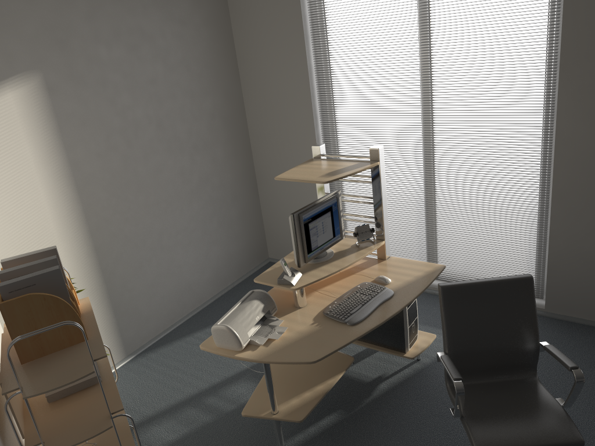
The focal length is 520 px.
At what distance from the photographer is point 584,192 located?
3.62 metres

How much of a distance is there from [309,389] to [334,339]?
1.67 ft

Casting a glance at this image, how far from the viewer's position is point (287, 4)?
14.4ft

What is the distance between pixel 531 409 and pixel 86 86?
346 centimetres

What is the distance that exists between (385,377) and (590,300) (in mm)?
1675

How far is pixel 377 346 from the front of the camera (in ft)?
12.4

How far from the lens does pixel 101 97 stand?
3.80 meters

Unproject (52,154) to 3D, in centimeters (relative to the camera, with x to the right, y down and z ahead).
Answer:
(-169, -47, 354)

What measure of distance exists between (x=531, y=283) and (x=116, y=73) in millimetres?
3190

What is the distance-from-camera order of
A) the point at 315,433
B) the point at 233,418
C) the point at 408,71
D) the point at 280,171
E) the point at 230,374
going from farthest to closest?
the point at 280,171
the point at 408,71
the point at 230,374
the point at 233,418
the point at 315,433

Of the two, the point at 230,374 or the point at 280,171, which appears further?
the point at 280,171

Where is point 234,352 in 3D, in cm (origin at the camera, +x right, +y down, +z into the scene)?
(-36, 74, 292)

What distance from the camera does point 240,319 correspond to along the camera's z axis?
2.97 m

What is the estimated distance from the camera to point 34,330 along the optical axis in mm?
1901

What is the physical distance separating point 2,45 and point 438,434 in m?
3.60

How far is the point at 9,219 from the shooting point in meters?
3.36

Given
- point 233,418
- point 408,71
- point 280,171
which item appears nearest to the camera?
point 233,418

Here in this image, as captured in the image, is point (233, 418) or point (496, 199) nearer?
point (233, 418)

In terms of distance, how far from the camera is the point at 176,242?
180 inches

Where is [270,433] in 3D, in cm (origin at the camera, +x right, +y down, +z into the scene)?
(-17, 135, 330)

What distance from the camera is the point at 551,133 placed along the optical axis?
367 centimetres

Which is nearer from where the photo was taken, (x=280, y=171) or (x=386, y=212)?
(x=386, y=212)

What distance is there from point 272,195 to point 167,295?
59.1 inches
